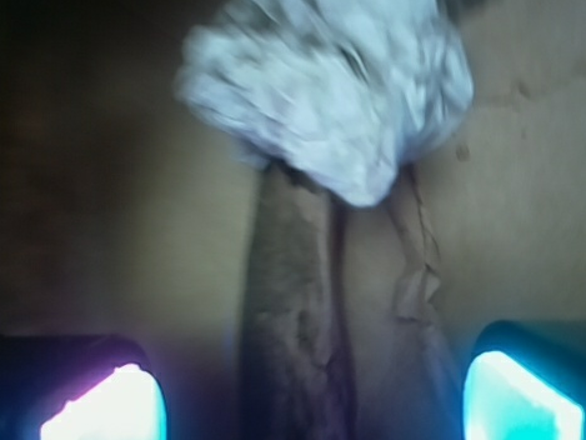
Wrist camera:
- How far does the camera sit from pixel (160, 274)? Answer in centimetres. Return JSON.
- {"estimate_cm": 11.3}
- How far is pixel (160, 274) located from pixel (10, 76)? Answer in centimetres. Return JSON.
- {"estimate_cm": 6.4}
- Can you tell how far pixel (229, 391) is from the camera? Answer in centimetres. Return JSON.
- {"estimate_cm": 10.9}
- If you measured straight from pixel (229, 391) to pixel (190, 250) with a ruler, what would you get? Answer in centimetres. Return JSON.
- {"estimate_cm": 3.9}
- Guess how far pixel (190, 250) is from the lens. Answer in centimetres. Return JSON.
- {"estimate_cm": 11.1}
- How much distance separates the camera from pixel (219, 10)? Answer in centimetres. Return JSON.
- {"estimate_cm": 10.7}
